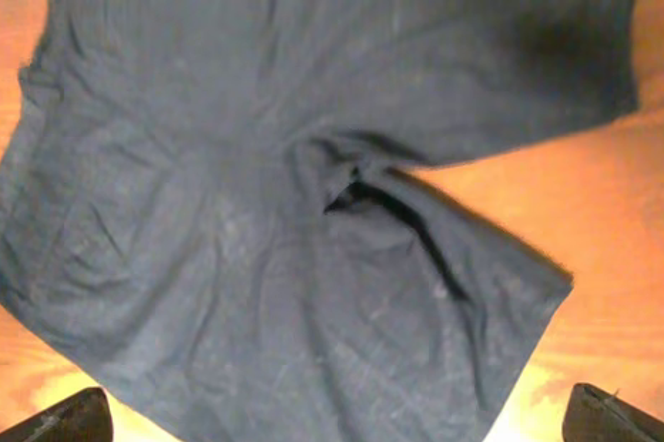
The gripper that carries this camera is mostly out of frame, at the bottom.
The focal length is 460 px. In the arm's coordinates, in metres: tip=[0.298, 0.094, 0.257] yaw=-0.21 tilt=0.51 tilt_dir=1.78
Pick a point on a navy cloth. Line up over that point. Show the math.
Navy cloth: at (205, 237)
Spot straight below the gripper: (413, 311)
Gap right in the image ≈ -0.175 m
Gap up in the image ≈ 0.059 m
Image right, in the arm's axes = (cos(yaw), sin(yaw)) = (cos(-0.21), sin(-0.21)) = (0.978, -0.208)
Image up, in the arm's axes = (-sin(yaw), cos(yaw)) = (0.208, 0.978)
Move = gap right * image right + gap up * image up = -0.175 * (0.978, -0.208) + 0.059 * (0.208, 0.978) = (-0.159, 0.094) m
Target = tip + move = (0.298, 0.094) + (-0.159, 0.094) = (0.139, 0.188) m
Length of the move = sqrt((-0.159)^2 + 0.094^2) = 0.185 m
Lined up to begin with (within 0.02 m)? 0.185 >= 0.02, so no
